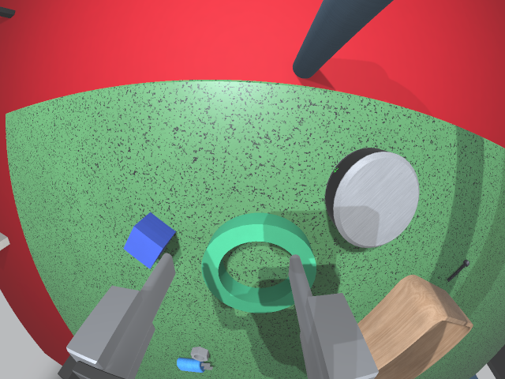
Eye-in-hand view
Say how the jaws should travel, in their own frame, to arrive at the plug. Use cm.
8.5 cm left, 27.1 cm down, 7.1 cm forward
What is the full left/right, up/down, forward/back move of the jaws toward the bolt in cm?
32.9 cm right, 8.0 cm down, 5.6 cm forward
By how much should the gripper move forward to bring its tips level with the roll of tape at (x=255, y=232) in cm?
5.3 cm
How should I move, left or right, to get my gripper in line with the block?
Left
How much do I need to move up or down, in my own frame, to center the gripper on the bin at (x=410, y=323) in cm?
10.7 cm down
